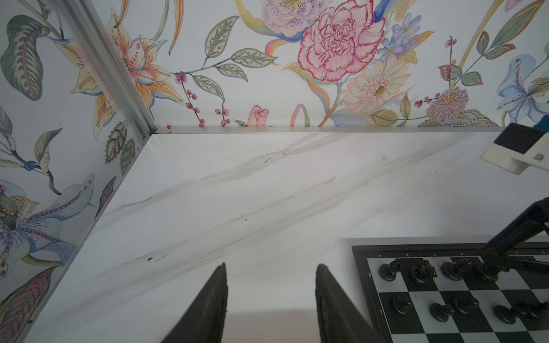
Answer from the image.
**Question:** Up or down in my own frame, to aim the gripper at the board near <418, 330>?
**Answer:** down

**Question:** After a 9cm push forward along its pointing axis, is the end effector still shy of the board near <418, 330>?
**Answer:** no

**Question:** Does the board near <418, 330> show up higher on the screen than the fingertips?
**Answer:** no

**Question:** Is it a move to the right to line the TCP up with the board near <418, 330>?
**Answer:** yes

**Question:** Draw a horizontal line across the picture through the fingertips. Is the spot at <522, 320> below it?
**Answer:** yes

